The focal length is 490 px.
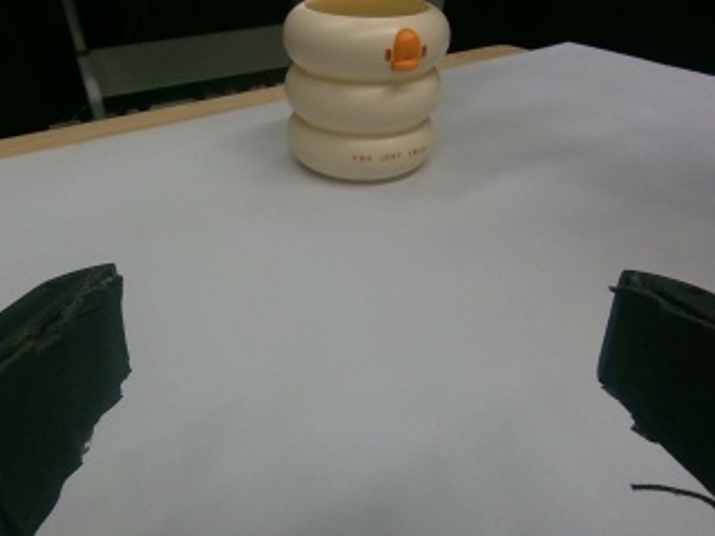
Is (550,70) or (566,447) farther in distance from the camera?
(550,70)

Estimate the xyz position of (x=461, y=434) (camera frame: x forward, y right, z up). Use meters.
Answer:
(0.176, 0.037, -0.059)

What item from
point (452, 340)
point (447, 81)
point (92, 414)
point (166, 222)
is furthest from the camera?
point (447, 81)

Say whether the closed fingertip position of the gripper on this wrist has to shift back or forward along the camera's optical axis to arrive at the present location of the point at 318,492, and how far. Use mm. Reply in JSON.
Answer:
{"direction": "forward", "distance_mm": 42}

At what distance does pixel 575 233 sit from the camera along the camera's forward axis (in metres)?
0.29

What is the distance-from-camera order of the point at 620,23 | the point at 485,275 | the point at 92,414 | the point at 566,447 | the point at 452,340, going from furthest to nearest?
the point at 620,23
the point at 485,275
the point at 452,340
the point at 566,447
the point at 92,414

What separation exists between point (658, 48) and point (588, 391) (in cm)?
86.5

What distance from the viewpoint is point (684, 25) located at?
31.46 inches

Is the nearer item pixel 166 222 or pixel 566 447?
pixel 566 447

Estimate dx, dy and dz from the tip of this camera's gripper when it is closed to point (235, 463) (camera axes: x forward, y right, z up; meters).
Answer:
(0.047, -0.042, -0.060)

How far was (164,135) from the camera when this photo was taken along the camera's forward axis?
0.37m

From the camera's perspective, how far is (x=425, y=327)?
218 mm

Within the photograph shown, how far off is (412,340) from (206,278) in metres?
0.10

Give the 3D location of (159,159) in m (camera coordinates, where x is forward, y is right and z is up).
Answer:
(0.338, -0.143, 0.078)

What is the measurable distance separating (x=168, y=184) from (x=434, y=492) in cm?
24.9

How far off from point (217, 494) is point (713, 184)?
1.202 ft

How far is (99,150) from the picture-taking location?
34.5cm

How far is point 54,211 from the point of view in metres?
0.28

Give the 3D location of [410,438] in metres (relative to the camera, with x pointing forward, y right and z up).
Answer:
(0.173, 0.018, -0.060)

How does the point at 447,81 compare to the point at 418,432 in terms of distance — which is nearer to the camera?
the point at 418,432

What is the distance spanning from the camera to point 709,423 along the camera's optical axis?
0.07 metres

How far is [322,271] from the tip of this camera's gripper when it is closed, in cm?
13.3

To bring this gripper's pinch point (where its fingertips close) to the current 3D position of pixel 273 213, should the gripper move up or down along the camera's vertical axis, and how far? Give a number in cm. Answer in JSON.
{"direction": "up", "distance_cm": 3.9}

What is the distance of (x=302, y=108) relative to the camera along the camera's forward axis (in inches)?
11.82

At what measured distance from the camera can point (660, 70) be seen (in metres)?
0.56

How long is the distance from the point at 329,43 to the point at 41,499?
0.859 ft

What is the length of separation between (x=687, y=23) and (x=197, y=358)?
93.3cm
